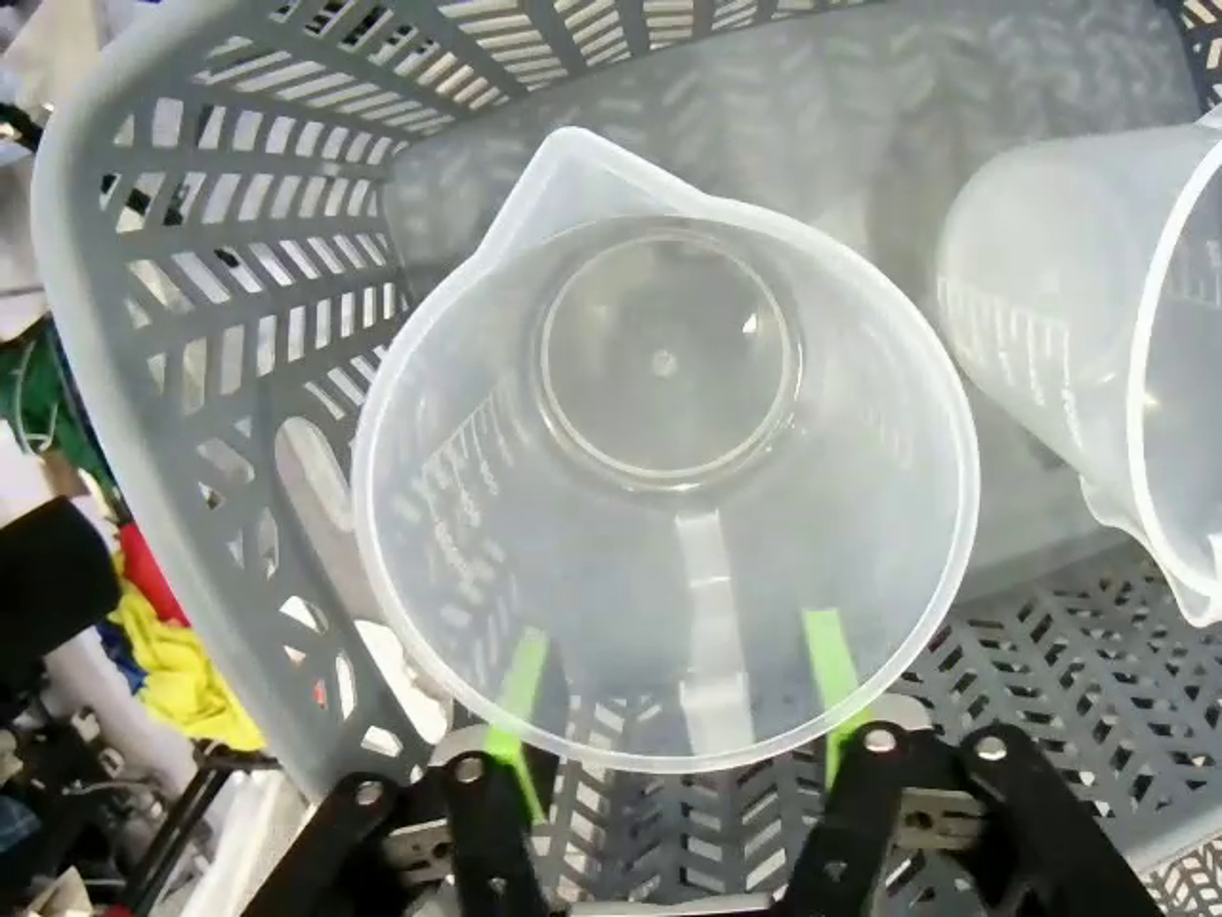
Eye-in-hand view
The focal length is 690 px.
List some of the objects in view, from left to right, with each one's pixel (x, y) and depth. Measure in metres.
1. red cloth: [142, 570], 1.076 m
2. yellow cloth: [182, 688], 1.084 m
3. gray plastic basket: [235, 220], 0.125 m

